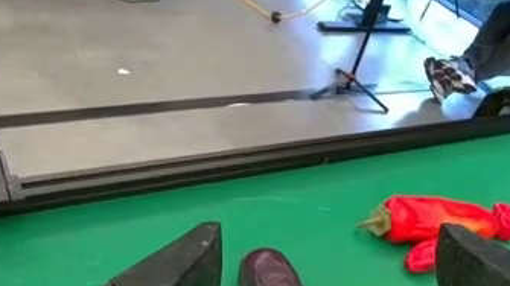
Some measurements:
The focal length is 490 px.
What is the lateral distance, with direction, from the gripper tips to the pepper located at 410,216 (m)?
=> right: 0.099m
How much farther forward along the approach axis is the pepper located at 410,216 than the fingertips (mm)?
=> 265mm
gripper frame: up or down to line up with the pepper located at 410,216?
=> down
